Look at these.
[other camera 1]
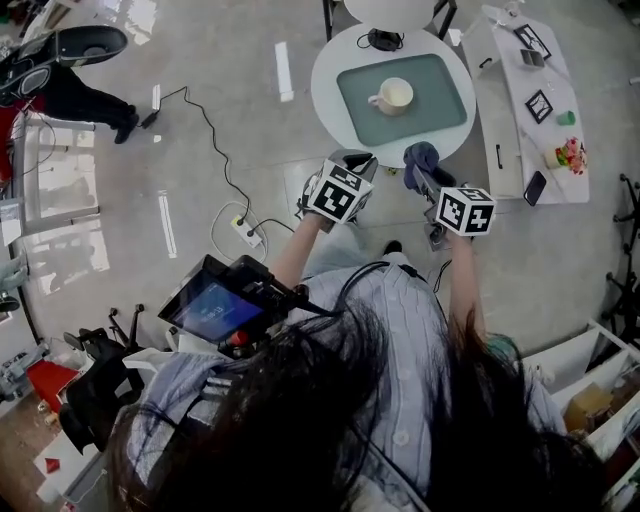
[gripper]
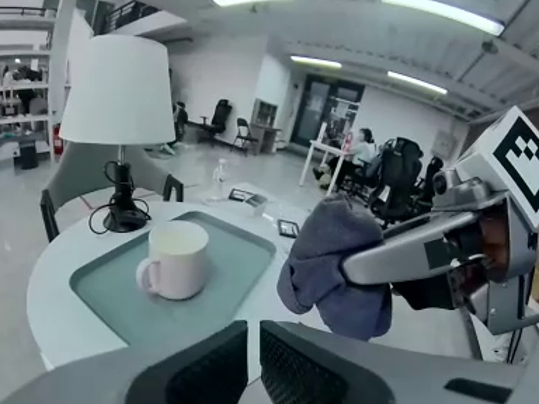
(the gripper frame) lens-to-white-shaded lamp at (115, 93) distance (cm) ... 25.3
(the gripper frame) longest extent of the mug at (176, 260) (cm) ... 11.8
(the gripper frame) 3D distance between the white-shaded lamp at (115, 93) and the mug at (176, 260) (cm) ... 25.8
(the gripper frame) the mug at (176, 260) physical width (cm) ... 8.2
